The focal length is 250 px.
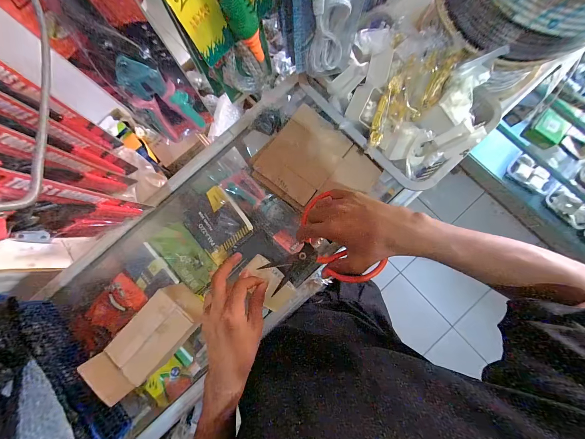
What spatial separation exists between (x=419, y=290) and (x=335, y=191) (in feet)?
4.727

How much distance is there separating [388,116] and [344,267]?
0.874 feet

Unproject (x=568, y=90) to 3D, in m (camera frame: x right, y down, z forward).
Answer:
(0.998, -0.465, 0.890)

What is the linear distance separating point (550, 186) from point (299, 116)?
1473 millimetres

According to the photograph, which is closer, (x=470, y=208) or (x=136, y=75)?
(x=136, y=75)

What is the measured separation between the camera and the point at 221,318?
0.309m

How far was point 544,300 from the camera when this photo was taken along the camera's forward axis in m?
0.264

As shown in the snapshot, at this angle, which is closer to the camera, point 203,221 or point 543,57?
point 543,57

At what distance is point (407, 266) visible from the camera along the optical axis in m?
1.523

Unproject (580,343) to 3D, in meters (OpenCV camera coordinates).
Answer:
(0.246, 0.106, 0.211)

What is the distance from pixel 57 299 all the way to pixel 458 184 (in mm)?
1912

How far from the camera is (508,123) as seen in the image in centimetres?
113.3

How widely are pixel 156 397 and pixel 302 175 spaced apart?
22.49 inches

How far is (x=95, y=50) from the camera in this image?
251 mm

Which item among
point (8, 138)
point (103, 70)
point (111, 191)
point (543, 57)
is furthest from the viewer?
point (543, 57)

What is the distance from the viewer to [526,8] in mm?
323

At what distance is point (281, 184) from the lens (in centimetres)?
48.0

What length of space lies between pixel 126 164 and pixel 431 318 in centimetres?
174.1

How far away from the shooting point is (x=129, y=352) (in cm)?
39.1

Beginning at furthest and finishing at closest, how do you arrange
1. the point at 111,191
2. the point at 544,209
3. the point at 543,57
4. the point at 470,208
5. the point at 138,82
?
the point at 470,208 → the point at 544,209 → the point at 543,57 → the point at 111,191 → the point at 138,82

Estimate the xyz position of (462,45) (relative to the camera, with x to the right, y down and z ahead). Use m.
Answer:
(0.273, -0.280, 0.396)

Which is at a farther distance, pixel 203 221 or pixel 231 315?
pixel 203 221

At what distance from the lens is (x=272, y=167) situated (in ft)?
1.573
